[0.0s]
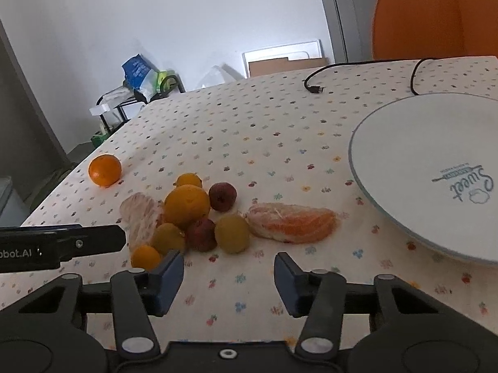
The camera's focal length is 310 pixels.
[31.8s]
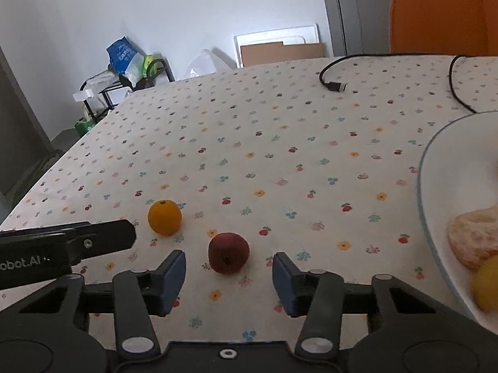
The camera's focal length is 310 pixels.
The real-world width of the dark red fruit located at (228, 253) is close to 1.0 in.
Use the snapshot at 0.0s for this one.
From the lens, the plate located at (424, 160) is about 8.7 in away.
